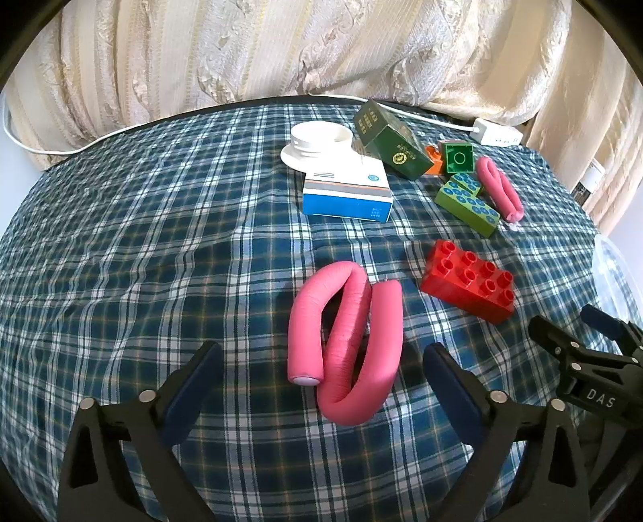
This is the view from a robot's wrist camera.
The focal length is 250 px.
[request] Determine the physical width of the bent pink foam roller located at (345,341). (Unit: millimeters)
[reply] I'd say 49 millimeters.
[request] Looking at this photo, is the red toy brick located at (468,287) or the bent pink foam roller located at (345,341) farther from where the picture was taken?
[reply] The red toy brick.
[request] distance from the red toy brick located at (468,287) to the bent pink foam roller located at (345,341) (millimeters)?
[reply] Best guess: 82 millimeters.
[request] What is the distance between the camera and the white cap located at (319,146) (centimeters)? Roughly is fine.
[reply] Around 17 centimeters.
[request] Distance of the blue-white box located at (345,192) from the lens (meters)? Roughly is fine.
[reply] Estimated at 0.16 meters.
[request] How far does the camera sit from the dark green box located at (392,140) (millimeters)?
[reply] Around 178 millimeters.
